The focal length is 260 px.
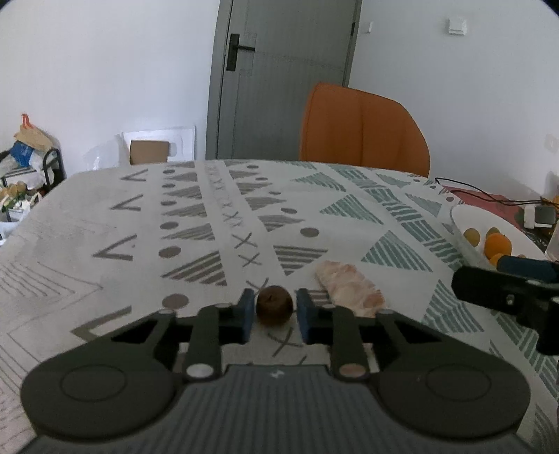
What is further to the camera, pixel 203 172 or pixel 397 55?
pixel 397 55

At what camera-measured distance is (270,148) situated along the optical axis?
1623mm

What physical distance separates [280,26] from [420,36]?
0.808 m

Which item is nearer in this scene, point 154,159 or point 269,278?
point 269,278

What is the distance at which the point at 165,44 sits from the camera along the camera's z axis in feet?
3.527

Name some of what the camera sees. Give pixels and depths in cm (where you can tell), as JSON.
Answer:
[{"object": "small brown round fruit", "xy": [274, 306], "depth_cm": 14.8}, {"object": "orange chair", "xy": [363, 129], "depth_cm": 72.3}, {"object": "black cable", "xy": [505, 202]}, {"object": "charger", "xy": [540, 217]}]

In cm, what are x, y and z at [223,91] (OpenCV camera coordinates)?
(-31.9, -83.0, 133.9)

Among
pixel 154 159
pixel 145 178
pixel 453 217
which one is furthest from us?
pixel 154 159

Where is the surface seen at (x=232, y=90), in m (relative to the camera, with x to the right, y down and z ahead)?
(-0.268, -0.843, 1.350)

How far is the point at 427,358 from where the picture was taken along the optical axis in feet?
0.190

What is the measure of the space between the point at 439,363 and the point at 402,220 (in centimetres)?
28.6

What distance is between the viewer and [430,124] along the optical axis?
95.6cm

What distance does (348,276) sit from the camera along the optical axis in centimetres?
19.2

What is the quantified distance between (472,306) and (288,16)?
1.678 meters

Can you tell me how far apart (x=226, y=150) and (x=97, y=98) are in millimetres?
908

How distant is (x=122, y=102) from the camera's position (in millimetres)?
1183

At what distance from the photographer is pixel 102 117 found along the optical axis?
1.184 m

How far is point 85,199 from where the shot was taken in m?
0.257
